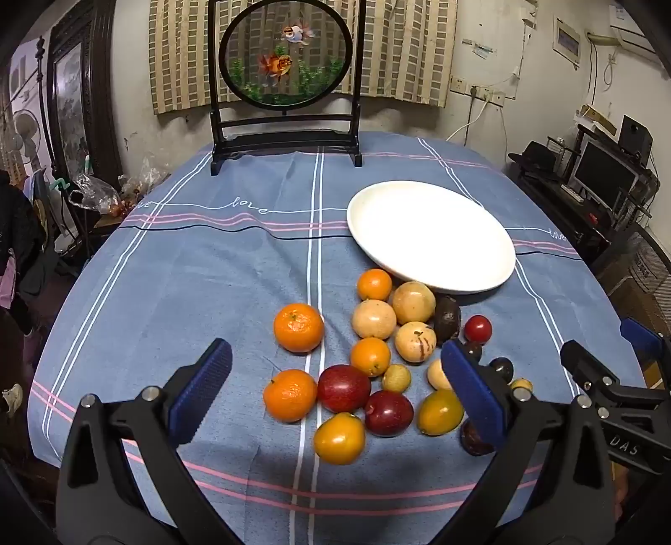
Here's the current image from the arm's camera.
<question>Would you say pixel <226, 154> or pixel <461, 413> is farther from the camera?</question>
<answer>pixel <226, 154></answer>
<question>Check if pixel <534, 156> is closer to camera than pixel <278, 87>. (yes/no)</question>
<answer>no</answer>
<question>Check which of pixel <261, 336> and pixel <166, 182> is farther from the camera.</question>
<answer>pixel <166, 182></answer>
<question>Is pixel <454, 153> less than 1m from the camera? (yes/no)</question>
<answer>yes</answer>
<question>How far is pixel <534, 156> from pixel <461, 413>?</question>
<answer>around 1.392m</answer>
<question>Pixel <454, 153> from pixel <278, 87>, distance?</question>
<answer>around 0.514m</answer>
